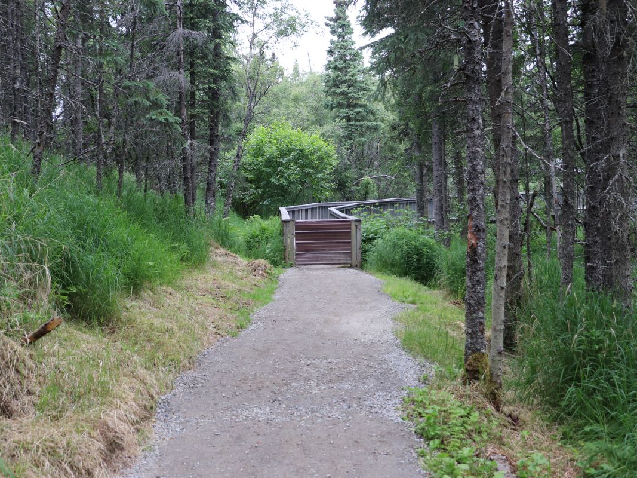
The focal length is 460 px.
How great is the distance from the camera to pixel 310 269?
536 inches

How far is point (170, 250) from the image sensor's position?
28.9ft

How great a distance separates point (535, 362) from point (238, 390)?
305 centimetres

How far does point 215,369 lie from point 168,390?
749mm

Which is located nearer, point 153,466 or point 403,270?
point 153,466

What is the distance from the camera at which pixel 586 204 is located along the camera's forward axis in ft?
19.4

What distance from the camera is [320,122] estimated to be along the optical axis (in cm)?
3689

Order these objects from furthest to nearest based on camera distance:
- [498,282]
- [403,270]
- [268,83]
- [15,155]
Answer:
[268,83], [403,270], [15,155], [498,282]

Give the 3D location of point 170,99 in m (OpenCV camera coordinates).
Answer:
(-4.11, -3.87, 12.66)

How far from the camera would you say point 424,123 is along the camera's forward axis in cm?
1341

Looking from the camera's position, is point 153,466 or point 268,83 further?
point 268,83

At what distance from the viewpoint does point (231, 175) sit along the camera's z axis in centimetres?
1838

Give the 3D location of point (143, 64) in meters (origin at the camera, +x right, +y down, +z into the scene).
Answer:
(-4.37, -4.35, 11.39)

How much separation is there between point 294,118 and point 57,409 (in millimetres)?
34903

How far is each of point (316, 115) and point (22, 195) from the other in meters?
33.7

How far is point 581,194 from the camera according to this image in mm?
6645

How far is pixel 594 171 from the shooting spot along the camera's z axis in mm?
5376

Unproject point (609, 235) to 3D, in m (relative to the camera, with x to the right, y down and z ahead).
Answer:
(3.17, -0.04, 5.09)

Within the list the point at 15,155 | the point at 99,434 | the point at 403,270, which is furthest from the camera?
the point at 403,270

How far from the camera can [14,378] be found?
3.51 metres

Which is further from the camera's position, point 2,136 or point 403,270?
point 403,270

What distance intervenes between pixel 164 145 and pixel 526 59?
937 centimetres

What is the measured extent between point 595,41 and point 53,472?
267 inches
